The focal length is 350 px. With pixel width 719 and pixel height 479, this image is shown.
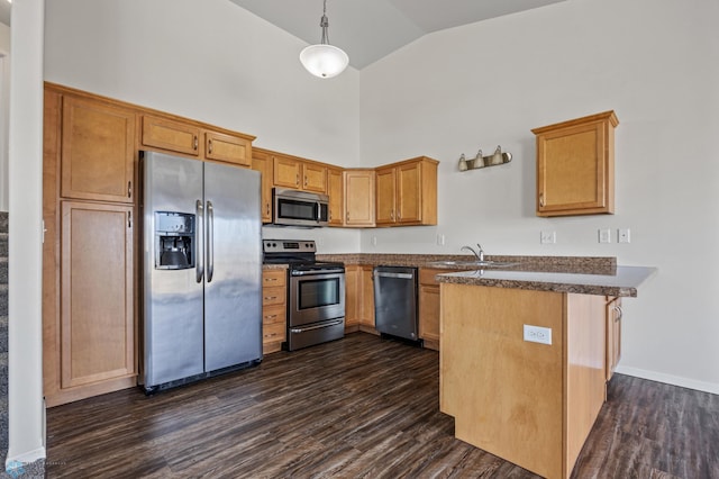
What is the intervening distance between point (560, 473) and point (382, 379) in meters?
1.47

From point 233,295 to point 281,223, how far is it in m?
1.17

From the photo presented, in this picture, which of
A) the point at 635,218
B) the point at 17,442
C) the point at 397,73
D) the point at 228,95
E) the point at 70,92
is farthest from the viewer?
the point at 397,73

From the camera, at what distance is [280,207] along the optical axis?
3.95 meters

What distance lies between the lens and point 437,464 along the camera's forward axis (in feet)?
5.74

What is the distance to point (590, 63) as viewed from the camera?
313 cm

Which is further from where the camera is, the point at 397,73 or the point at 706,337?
the point at 397,73

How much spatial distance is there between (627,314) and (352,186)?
3250mm

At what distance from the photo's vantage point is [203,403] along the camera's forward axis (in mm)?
2451

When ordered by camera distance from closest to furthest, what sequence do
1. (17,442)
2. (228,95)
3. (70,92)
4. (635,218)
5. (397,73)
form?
1. (17,442)
2. (70,92)
3. (635,218)
4. (228,95)
5. (397,73)

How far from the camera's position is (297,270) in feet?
12.0

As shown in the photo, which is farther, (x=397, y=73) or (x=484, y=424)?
(x=397, y=73)

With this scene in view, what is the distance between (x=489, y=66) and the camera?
151 inches

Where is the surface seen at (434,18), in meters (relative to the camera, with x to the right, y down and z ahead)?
(0.85, -2.52, 3.97)

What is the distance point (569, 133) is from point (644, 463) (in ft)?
7.89

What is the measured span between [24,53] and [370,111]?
3970 millimetres

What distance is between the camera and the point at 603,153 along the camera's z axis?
9.19 ft

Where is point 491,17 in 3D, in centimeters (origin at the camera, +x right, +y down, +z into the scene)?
(143, -241, 377)

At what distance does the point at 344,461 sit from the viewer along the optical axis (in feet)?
5.85

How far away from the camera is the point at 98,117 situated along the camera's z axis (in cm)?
257

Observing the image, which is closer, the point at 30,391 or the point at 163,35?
the point at 30,391

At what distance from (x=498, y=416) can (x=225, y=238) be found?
239 centimetres

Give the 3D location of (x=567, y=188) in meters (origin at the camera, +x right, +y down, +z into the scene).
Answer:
(1.80, -0.44, 3.00)
